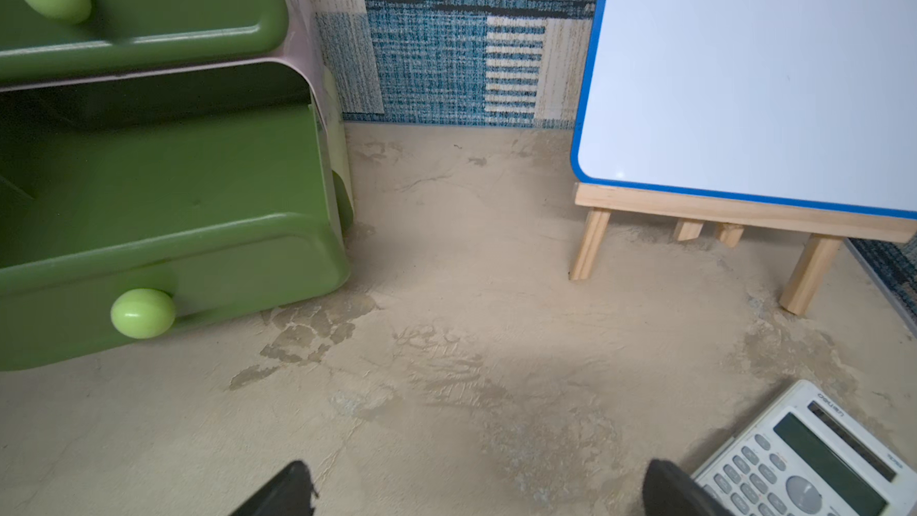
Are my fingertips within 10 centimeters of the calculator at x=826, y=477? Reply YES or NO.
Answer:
NO
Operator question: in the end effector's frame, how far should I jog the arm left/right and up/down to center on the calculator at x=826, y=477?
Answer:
right 21.2 centimeters, down 10.7 centimeters
